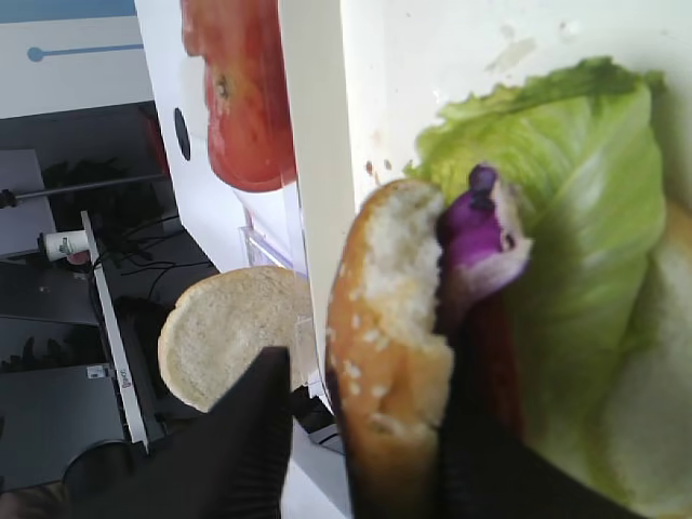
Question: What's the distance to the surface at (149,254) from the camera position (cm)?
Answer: Roughly 272.9 centimetres.

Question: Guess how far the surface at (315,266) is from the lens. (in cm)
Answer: Roughly 25.3 centimetres.

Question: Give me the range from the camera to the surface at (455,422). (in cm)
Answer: Roughly 8.2 centimetres.

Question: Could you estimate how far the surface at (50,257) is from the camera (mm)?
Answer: Roughly 1473 millimetres.

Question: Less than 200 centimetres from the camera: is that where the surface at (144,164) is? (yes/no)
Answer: No.

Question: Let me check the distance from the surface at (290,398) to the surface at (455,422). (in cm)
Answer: Roughly 2.9 centimetres.

